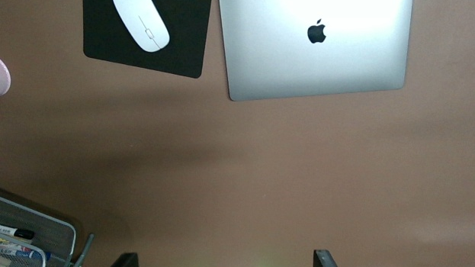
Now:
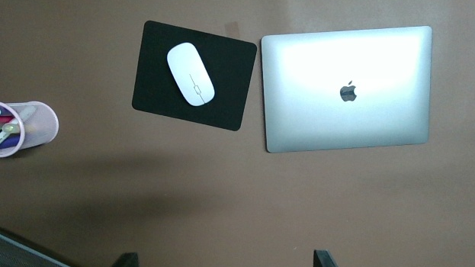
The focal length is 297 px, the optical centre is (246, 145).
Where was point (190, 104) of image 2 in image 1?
[145, 50]
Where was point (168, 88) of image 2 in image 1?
[120, 33]
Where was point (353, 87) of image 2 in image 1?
[322, 26]
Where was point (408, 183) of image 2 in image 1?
[380, 131]
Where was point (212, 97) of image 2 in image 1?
[167, 41]
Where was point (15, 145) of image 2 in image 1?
out of view
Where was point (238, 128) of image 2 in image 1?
[198, 75]
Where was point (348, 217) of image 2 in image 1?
[316, 166]
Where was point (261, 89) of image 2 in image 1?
[220, 31]
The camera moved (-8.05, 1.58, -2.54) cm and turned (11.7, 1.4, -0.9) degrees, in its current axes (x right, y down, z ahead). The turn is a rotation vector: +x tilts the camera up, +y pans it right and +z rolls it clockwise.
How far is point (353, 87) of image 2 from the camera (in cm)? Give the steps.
In image 1: (322, 26)
Lens distortion: small
Corrected for the turn = (322, 26) rotated by (-11.7, -1.4, 0.9) degrees = (312, 93)
Disparity in x = 312 - 353 = -41 px
Pixels from centre = 312 - 246 = 66 px
Depth = (focal length * move right - pixels from centre * move ahead) / disparity = (297 * (-8.05) - 66 * (-2.54)) / (-41) = (-2390.85 - (-167.64)) / (-41) = -2223.21 / (-41) = 54.2 cm
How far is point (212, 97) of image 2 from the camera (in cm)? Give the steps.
In image 1: (167, 41)
Lens distortion: small
Corrected for the turn = (167, 41) rotated by (-11.7, -1.4, 0.9) degrees = (164, 104)
Disparity in x = 164 - 212 = -48 px
Pixels from centre = 164 - 246 = -82 px
Depth = (focal length * move right - pixels from centre * move ahead) / disparity = (297 * (-8.05) - (-82) * (-2.54)) / (-48) = (-2390.85 - 208.28) / (-48) = -2599.13 / (-48) = 54.1 cm
